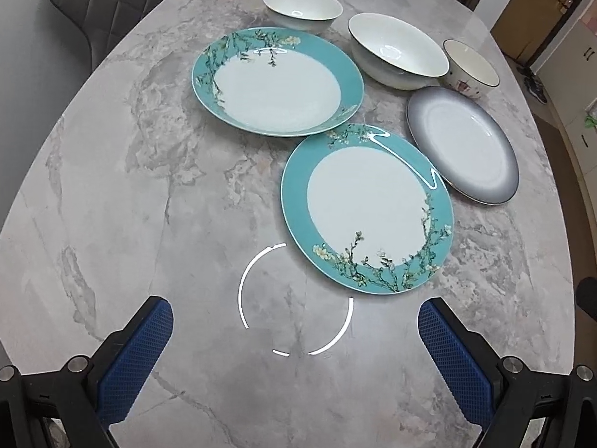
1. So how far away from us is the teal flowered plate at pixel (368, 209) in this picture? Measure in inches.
11.9
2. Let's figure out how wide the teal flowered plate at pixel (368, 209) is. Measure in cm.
19.4
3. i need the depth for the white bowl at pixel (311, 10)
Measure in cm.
41.9
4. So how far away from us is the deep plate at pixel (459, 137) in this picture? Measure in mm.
387
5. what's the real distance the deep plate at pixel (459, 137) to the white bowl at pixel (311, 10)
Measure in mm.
318
